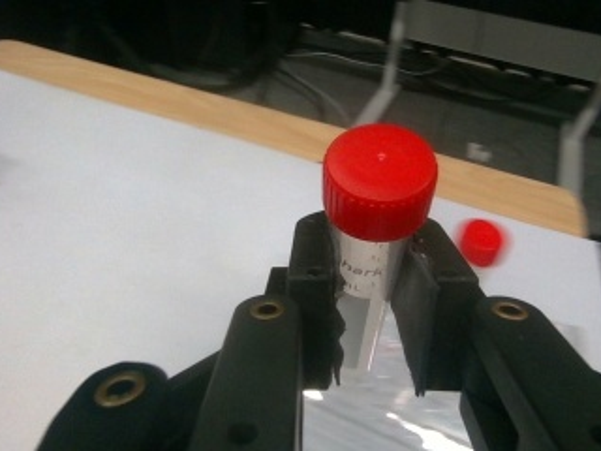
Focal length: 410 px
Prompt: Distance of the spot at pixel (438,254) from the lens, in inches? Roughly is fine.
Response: ~3in.

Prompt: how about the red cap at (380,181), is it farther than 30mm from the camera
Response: Yes.

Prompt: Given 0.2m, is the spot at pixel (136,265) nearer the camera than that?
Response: No.

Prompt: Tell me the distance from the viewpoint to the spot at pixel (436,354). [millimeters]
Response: ~76mm.

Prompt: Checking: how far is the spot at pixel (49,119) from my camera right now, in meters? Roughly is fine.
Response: ~0.45m.

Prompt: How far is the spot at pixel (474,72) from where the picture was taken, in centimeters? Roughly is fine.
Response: ~189cm.

